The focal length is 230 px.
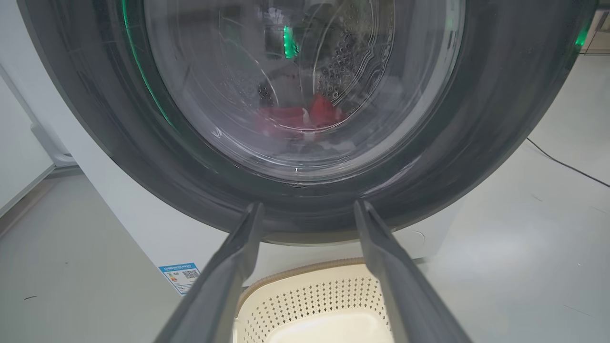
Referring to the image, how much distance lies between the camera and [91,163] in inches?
10.71

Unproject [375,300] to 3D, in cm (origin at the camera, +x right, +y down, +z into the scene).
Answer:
(12.3, 22.8, 39.9)

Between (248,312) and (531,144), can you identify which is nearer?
(248,312)

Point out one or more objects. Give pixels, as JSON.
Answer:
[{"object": "black cable", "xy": [567, 164]}, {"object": "red clothes", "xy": [290, 116]}]

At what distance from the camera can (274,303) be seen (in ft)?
1.268

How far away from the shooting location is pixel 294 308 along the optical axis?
408mm

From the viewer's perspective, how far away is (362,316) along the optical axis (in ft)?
1.375

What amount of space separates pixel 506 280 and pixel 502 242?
0.117 m

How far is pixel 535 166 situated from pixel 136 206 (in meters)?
1.185

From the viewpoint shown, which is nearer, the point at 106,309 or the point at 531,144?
the point at 106,309

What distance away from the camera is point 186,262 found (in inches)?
15.88

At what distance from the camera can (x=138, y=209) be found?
0.324 meters

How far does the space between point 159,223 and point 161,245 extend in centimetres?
5.1

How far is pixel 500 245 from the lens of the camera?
547 mm

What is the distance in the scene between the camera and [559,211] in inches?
24.78

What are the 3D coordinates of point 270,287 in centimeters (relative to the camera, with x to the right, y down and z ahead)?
(-5.2, 18.7, 36.5)

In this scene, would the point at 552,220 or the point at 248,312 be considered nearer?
the point at 248,312

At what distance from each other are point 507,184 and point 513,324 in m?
0.500
